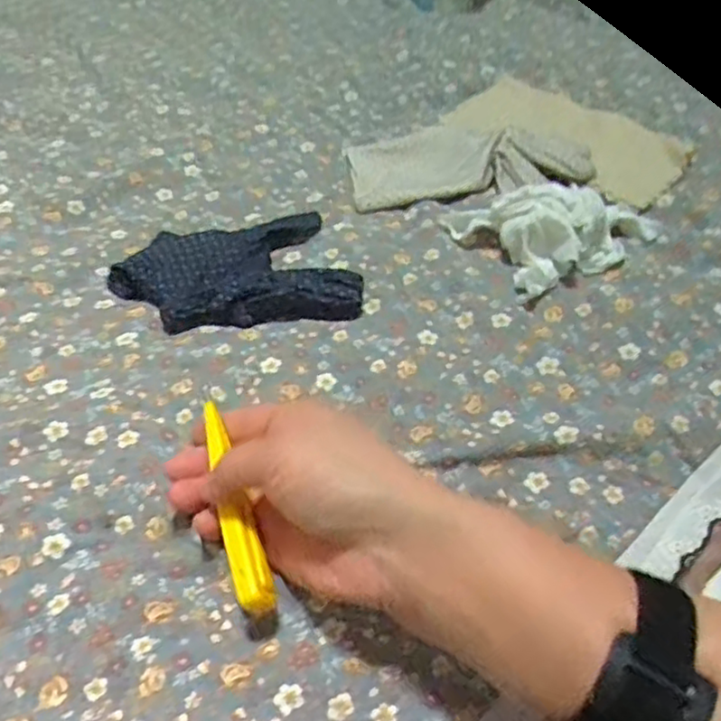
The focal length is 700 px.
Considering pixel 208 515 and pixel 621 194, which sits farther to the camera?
pixel 621 194

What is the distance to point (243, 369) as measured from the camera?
0.411m

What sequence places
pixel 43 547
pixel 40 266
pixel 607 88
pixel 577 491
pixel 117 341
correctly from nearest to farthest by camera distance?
pixel 43 547 → pixel 577 491 → pixel 117 341 → pixel 40 266 → pixel 607 88

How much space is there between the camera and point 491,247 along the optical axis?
472 millimetres

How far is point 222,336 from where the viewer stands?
1.404ft

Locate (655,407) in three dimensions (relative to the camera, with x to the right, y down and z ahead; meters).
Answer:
(0.163, 0.026, 0.386)

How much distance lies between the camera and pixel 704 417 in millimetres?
383

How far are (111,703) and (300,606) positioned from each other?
87mm

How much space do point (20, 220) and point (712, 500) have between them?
19.38 inches

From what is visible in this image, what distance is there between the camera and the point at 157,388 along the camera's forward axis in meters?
0.390

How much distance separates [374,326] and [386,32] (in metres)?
0.417

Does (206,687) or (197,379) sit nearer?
(206,687)

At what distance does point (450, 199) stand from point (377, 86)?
7.67 inches

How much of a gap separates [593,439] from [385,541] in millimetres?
161

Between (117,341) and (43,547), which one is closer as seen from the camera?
(43,547)

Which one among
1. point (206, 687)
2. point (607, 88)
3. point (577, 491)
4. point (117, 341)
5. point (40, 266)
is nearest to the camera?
point (206, 687)

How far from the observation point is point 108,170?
1.826 ft

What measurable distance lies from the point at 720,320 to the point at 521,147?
0.194 metres

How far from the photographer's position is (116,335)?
1.419 feet

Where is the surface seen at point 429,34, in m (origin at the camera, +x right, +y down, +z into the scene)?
(0.069, -0.323, 0.694)

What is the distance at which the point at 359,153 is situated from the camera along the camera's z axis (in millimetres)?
553

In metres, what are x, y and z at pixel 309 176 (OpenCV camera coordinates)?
(-0.041, -0.146, 0.555)

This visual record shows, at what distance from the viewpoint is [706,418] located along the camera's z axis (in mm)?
384
